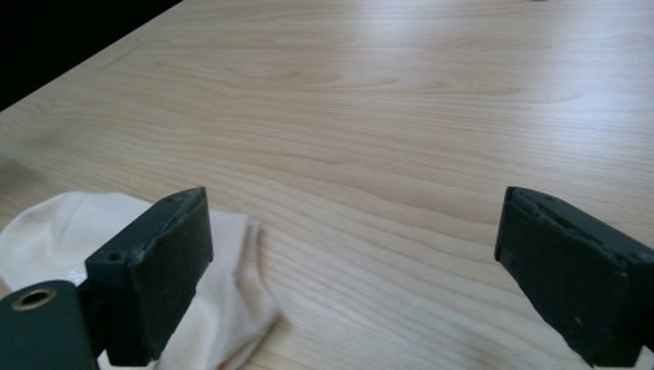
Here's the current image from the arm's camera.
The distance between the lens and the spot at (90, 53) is 551 millimeters.
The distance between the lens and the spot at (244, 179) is 221 millimeters.
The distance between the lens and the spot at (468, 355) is 124 millimeters.
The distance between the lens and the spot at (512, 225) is 84 millimeters.
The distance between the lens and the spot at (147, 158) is 267 millimeters.
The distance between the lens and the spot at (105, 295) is 61 millimeters.
